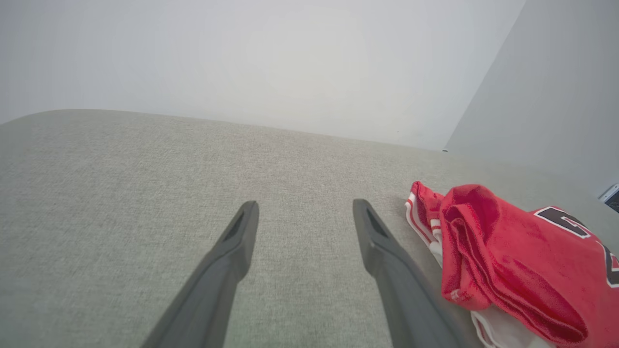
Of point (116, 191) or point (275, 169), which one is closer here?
point (116, 191)

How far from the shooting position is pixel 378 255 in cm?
7.4

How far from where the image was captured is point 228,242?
8.0cm

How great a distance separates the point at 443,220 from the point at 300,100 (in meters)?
0.464

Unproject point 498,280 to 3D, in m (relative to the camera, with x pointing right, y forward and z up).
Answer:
(0.132, 0.156, -0.082)

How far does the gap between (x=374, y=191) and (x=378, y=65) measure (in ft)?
1.318

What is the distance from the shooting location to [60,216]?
189 millimetres

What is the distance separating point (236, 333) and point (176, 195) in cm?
13.9

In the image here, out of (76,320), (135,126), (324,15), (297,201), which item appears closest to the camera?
(76,320)

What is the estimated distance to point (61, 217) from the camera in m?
0.189

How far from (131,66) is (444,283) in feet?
2.152

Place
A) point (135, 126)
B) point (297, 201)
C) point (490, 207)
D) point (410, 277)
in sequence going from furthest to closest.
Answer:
point (135, 126)
point (297, 201)
point (490, 207)
point (410, 277)

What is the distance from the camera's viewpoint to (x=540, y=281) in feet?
0.457

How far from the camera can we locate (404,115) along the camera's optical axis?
0.647 metres

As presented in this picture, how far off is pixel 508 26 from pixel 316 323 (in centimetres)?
74.5

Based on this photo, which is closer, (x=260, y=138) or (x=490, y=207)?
(x=490, y=207)

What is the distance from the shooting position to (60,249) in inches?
6.55

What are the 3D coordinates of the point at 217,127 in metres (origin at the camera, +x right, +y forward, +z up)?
(-0.145, 0.378, 0.058)

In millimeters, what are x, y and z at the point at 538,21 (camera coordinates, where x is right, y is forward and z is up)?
(529, 507, 322)

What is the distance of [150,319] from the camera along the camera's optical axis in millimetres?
142

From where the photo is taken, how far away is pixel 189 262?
6.87 inches

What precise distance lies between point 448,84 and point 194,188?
650mm
